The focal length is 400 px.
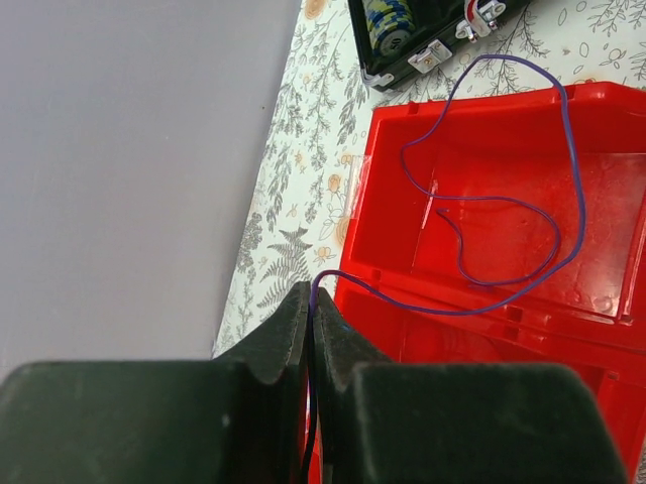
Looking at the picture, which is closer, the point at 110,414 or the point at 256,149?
the point at 110,414

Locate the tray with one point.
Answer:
(474, 333)

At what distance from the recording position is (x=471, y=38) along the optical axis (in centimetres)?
28.8

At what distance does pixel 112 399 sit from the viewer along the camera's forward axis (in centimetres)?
3.1

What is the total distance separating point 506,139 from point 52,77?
38.1 cm

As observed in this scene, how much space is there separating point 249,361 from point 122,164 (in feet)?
1.300

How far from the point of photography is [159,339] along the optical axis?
48.2 centimetres

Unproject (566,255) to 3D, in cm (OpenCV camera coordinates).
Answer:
(16.0, 0.6, 24.9)

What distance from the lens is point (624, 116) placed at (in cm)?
18.7

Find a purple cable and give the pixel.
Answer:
(573, 152)

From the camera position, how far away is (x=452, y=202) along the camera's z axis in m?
0.310

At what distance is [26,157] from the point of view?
35.2 centimetres

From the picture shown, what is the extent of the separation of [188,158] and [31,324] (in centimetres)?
23.2

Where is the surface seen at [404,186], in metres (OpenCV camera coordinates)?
(0.067, -0.045, 0.299)

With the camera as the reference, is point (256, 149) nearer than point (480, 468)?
No

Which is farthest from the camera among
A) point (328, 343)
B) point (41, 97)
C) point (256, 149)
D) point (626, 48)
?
point (256, 149)

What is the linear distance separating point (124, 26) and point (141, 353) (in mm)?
354

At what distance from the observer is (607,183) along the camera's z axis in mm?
238

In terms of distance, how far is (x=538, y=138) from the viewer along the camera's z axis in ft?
0.746
